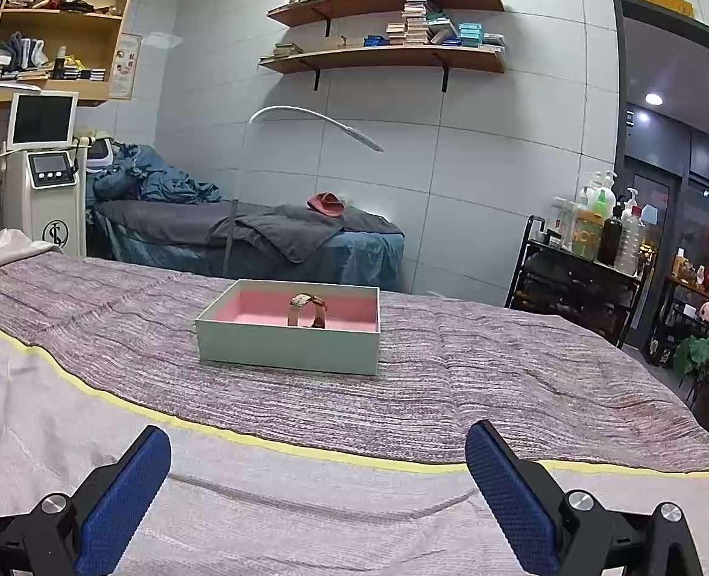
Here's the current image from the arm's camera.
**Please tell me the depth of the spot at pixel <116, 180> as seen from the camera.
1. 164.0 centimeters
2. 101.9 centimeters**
1.

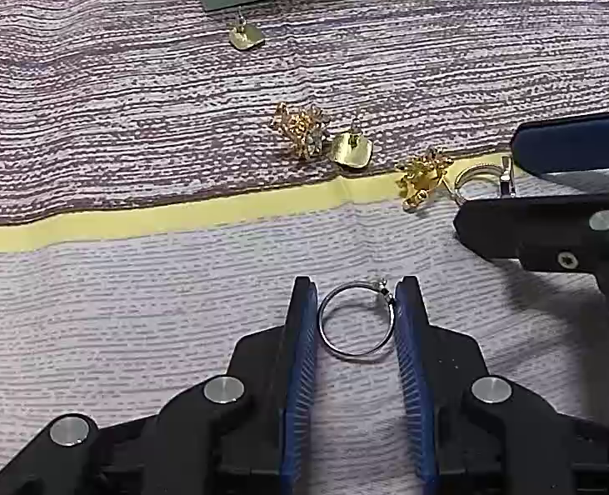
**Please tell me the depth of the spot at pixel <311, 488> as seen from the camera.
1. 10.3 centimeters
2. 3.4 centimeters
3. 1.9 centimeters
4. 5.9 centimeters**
1.

